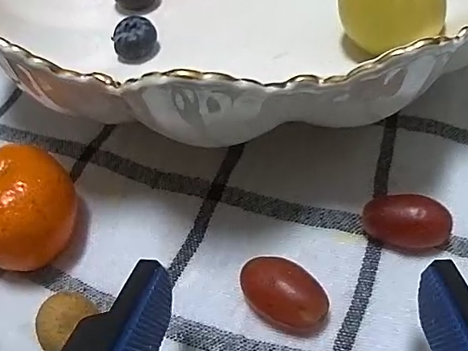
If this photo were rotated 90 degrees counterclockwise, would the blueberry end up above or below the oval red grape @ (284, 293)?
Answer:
below
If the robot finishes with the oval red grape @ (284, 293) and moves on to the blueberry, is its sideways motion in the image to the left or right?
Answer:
left
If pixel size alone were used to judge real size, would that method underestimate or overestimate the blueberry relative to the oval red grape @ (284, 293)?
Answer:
underestimate
